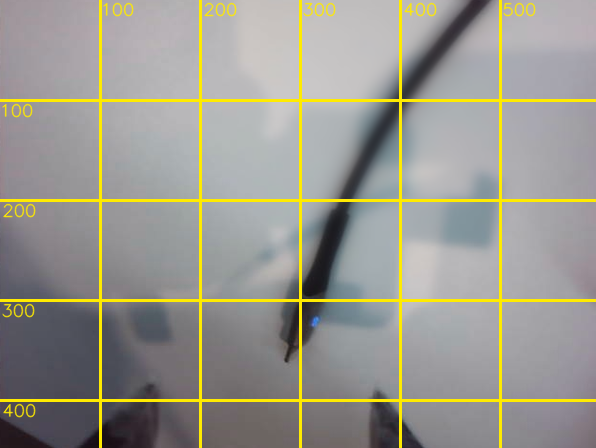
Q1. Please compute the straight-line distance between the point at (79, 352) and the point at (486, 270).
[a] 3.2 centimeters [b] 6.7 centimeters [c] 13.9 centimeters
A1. [c]

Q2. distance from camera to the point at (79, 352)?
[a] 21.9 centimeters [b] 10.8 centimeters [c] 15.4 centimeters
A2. [c]

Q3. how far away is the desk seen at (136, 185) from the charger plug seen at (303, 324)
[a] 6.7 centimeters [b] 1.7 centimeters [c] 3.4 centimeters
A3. [a]

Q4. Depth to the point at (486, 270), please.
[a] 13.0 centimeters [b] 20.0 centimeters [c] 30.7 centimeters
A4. [a]

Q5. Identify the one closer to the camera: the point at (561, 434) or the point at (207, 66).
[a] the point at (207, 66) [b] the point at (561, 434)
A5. [a]

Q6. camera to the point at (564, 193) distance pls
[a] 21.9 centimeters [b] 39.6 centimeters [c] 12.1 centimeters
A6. [c]

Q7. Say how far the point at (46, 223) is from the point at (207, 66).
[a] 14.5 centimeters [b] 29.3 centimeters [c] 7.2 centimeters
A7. [c]

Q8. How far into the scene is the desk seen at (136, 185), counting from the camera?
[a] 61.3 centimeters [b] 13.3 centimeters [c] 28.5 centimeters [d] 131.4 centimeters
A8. [b]

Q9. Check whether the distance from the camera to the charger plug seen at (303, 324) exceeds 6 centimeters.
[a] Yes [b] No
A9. [a]

